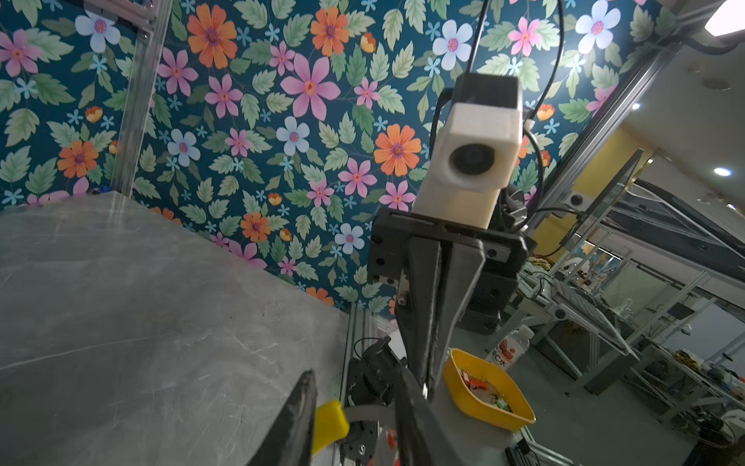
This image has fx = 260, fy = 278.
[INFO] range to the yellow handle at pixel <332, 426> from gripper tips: 24 mm
